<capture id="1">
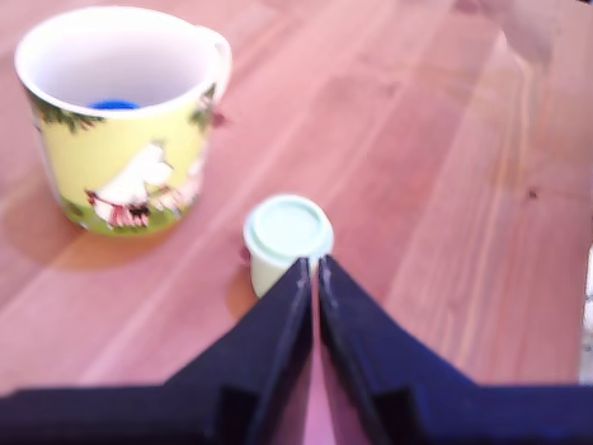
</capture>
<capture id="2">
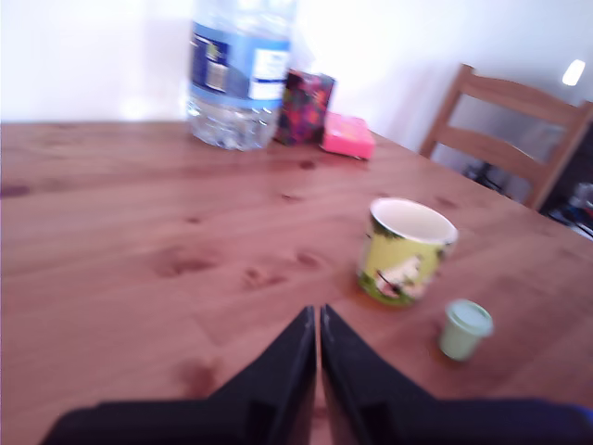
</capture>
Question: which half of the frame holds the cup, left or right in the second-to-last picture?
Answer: Left

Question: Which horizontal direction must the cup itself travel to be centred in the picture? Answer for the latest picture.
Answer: Left

